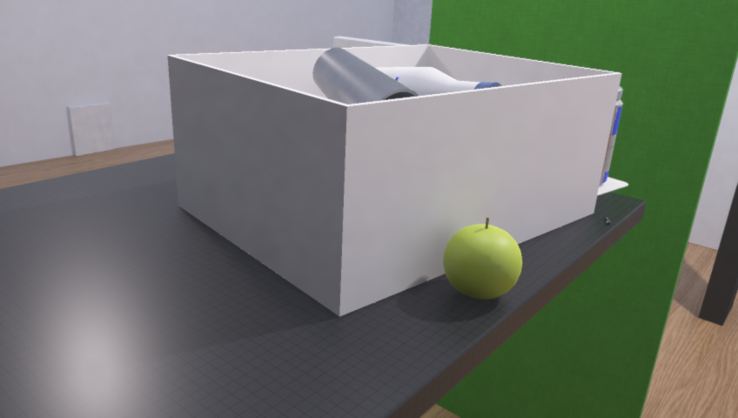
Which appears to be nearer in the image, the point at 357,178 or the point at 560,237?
the point at 357,178

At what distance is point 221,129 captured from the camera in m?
0.559

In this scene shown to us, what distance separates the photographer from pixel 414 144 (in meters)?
0.468

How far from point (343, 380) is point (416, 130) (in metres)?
0.199

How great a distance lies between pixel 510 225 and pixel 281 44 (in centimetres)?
414.1

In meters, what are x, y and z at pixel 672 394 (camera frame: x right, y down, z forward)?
(0.876, 0.537, 1.690)

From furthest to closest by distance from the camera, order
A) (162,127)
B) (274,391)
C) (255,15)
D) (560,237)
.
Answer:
1. (255,15)
2. (162,127)
3. (560,237)
4. (274,391)

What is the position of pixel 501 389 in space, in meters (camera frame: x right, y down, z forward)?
(0.328, 0.447, 1.447)

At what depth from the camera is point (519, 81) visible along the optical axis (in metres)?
0.758

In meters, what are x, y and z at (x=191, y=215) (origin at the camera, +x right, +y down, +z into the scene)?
(-0.199, 0.007, 0.655)

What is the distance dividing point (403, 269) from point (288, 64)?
0.333 metres

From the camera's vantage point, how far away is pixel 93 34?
345.4 centimetres

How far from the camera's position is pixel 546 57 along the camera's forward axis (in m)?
1.169

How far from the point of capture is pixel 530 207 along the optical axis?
61.7 centimetres

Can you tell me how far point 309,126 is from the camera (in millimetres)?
449

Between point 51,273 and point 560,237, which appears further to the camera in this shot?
point 560,237

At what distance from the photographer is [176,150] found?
0.651 metres

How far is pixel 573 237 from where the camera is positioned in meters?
0.651

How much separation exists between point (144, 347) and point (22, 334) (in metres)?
0.093

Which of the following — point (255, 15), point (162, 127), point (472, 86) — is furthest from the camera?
point (255, 15)

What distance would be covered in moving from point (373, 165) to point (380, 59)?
0.404 metres

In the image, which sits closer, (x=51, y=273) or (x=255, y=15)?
(x=51, y=273)

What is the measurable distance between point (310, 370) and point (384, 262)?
0.118 metres
